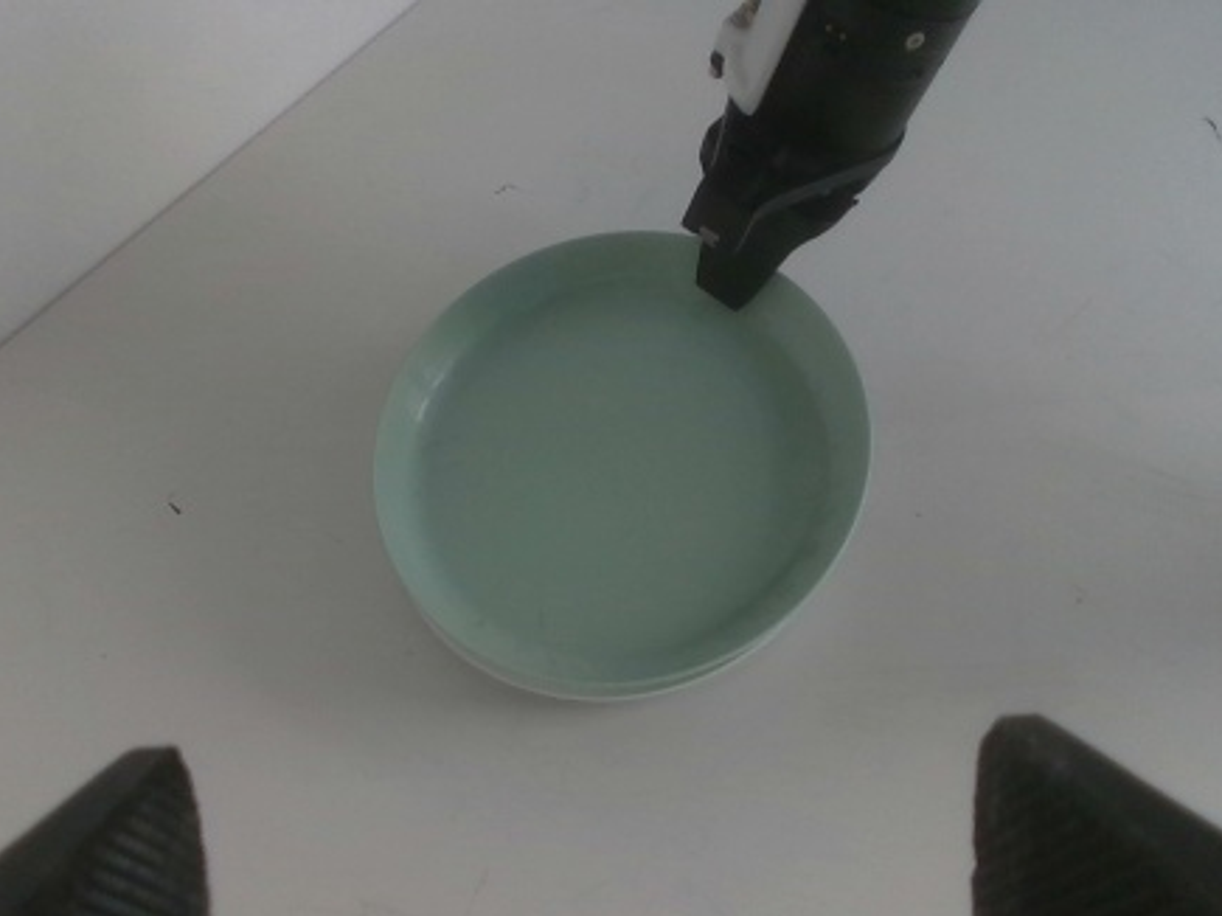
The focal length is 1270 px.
I'd like to know the width of the mint green bowl. In centimetres, please. ~19.8 centimeters
So how far away from us is the mint green bowl in this picture, in centimetres? ~54.6 centimeters
